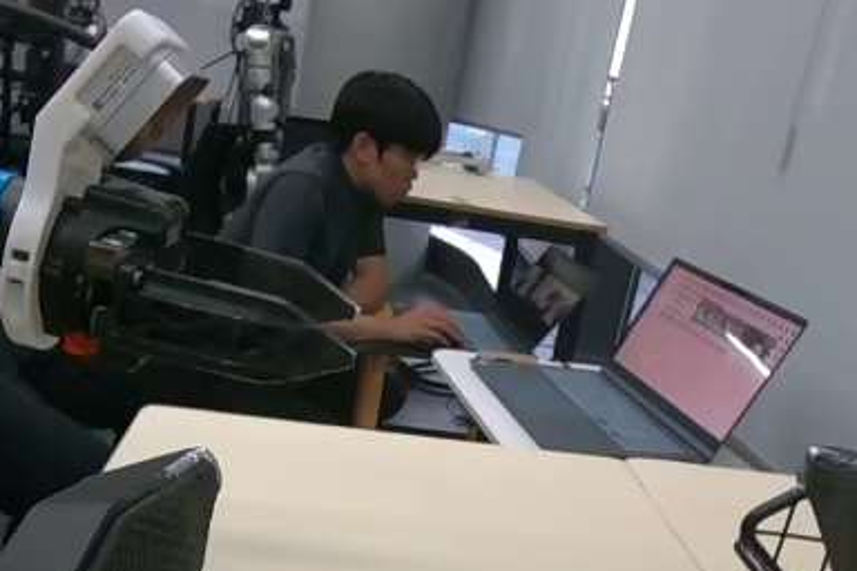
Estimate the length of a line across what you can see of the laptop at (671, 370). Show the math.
Physical size ≈ 37.3 cm
Edges: (534, 439), (787, 312)
Apparent size = √((787 − 534)² + (439 − 312)²) = 283 px
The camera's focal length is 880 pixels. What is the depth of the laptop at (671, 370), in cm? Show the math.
Distance from the camera = focal length × physical size ÷ apparent size = 880 × 37.3 ÷ 283 = 116.0 cm
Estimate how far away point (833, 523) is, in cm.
9.9
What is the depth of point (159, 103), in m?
0.293
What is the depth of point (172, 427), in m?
0.656
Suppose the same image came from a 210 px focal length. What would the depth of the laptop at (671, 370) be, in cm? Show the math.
Distance from the camera = focal length × physical size ÷ apparent size = 210 × 37.3 ÷ 283 = 27.7 cm
